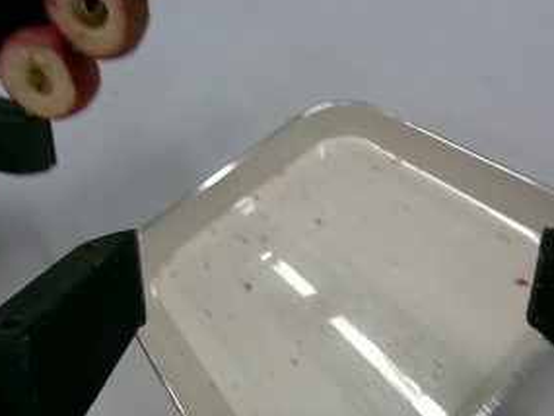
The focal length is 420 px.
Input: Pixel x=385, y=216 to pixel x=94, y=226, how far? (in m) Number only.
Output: 0.16
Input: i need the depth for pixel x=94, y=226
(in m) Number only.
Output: 0.24
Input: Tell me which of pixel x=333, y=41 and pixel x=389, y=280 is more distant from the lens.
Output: pixel x=333, y=41
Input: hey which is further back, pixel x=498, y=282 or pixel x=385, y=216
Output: pixel x=385, y=216
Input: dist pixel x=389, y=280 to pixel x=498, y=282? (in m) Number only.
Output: 0.04
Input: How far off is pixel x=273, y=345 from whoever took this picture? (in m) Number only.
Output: 0.16
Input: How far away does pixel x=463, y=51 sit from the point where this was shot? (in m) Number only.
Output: 0.25
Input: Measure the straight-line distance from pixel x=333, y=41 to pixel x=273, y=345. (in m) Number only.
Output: 0.22
